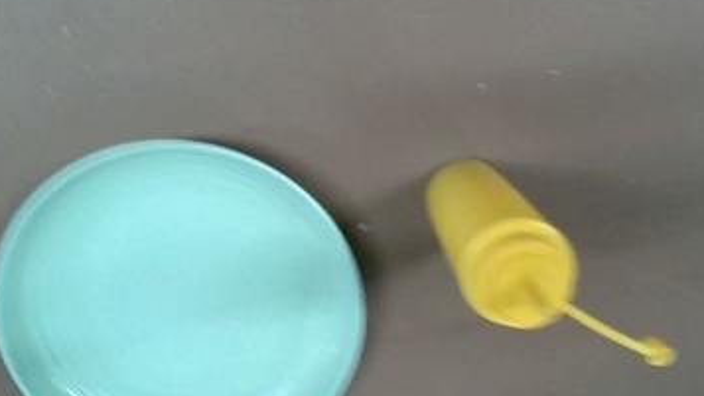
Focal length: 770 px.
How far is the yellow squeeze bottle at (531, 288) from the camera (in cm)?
32.0
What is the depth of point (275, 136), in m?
0.427
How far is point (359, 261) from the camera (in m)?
0.455
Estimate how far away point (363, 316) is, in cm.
46.5
